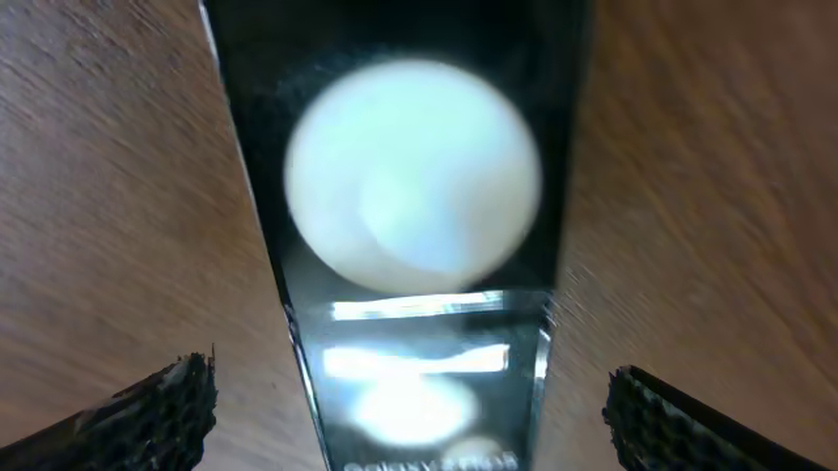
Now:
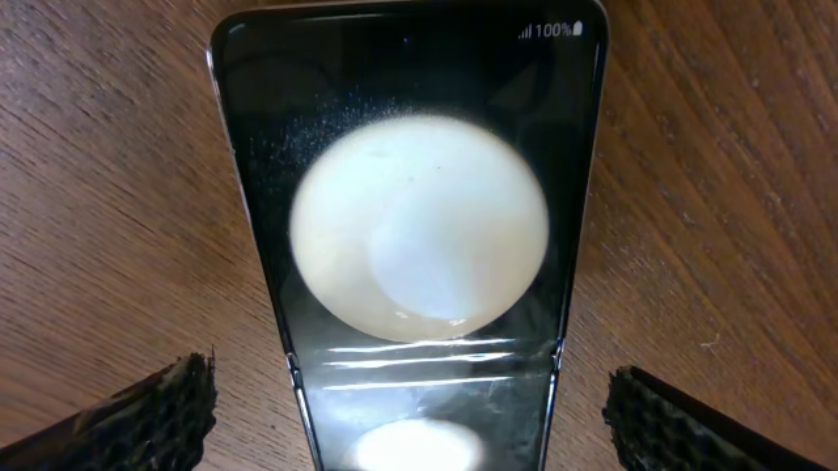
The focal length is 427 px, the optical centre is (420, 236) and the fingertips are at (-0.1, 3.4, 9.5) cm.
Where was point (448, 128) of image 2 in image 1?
[437, 75]
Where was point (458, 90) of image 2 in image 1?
[446, 36]
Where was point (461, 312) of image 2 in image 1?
[455, 265]
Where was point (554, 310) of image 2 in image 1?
[543, 262]
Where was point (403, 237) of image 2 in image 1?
[396, 188]
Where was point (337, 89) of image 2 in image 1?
[329, 34]
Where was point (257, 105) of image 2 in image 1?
[250, 49]
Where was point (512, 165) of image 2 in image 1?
[502, 111]
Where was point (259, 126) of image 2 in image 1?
[252, 73]
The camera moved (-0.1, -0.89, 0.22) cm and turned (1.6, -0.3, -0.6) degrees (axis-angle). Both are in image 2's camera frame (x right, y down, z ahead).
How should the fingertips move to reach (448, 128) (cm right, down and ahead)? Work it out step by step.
Match in image 1: (437, 75)
Lens distortion: small
Corrected for the turn = (437, 75) rotated by (-1.6, 0.3, 0.6) degrees = (441, 89)
Parallax in y = 89 - 128 = -39 px
Pixels from centre = 89 - 236 = -147 px
Depth = (focal length · move down - pixels from centre · move ahead) / parallax = (427 · (-0.89) - (-147) · 0.22) / (-39) = (-380.03 - (-32.34)) / (-39) = -347.69 / (-39) = 8.9 cm
Right of the camera = (x - centre x) · depth / focal length = (448 - 420) · 8.9 / 427 = 0.6 cm
Down from the camera = (y - centre y) · depth / focal length = (128 - 236) · 8.9 / 427 = -2.3 cm
Offset = (right, down, depth) - fingertips = (0.6, -2.3, 8.9) - (-0.1, 3.4, 9.5) = (0.7, -5.7, -0.6) cm
If I closed now, would that point be between the fingertips? no
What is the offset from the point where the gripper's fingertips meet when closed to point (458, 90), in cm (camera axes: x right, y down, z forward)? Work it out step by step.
Match in image 1: (446, 36)
Lens distortion: small
Corrected for the turn = (446, 36) rotated by (-1.6, 0.3, 0.6) degrees = (450, 51)
Parallax in y = 51 - 90 = -39 px
Pixels from centre = 51 - 236 = -185 px
Depth = (focal length · move down - pixels from centre · move ahead) / parallax = (427 · (-0.89) - (-185) · 0.22) / (-39) = (-380.03 - (-40.7)) / (-39) = -339.33 / (-39) = 8.7 cm
Right of the camera = (x - centre x) · depth / focal length = (458 - 420) · 8.7 / 427 = 0.8 cm
Down from the camera = (y - centre y) · depth / focal length = (90 - 236) · 8.7 / 427 = -3.0 cm
Offset = (right, down, depth) - fingertips = (0.8, -3.0, 8.7) - (-0.1, 3.4, 9.5) = (0.9, -6.4, -0.8) cm
If I closed now, would that point be between the fingertips? no
